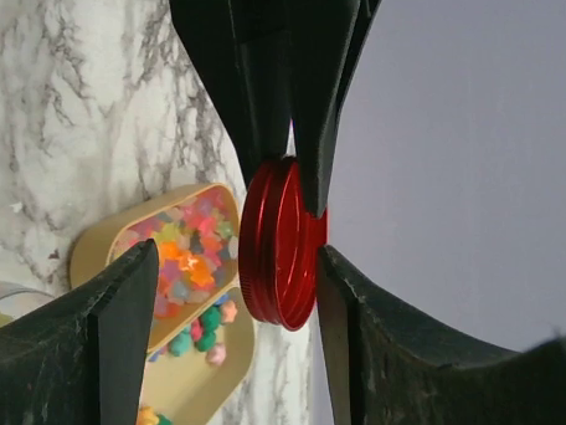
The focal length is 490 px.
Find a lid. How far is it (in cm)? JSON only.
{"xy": [278, 244], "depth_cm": 15.9}
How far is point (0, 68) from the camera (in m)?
0.314
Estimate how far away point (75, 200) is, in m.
0.365
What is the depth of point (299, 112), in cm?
15.5
